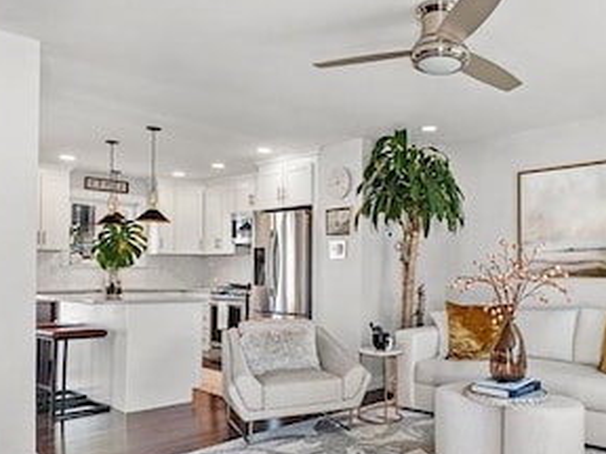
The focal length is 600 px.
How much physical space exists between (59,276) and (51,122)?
2946mm

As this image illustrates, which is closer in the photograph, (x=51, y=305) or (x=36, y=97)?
(x=36, y=97)

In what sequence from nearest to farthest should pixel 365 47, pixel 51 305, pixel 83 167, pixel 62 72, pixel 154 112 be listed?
pixel 365 47, pixel 62 72, pixel 154 112, pixel 51 305, pixel 83 167

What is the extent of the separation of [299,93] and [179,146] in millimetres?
2427

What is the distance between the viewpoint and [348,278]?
19.5ft

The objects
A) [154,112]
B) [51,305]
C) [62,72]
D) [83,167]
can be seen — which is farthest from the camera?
[83,167]

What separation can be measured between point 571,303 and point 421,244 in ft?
5.56

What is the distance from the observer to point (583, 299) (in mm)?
4797

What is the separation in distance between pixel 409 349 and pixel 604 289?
5.74 feet

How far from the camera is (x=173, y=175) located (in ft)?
28.2

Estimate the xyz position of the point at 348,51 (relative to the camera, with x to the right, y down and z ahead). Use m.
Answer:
(0.30, -1.02, 3.71)

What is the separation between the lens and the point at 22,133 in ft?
12.4

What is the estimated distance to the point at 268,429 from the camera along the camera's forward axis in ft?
14.4

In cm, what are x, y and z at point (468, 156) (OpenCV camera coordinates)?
(167, -70, 593)

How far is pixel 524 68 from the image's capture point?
150 inches

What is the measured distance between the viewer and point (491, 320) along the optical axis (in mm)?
4560

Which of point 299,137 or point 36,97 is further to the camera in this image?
point 299,137

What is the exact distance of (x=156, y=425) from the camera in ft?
15.3

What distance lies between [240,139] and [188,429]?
2.91 m

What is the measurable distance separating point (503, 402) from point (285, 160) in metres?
4.42

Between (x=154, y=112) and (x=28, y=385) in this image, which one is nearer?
(x=28, y=385)

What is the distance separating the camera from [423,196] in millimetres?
5107

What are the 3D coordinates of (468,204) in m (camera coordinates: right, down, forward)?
(1.67, -0.22, 5.88)
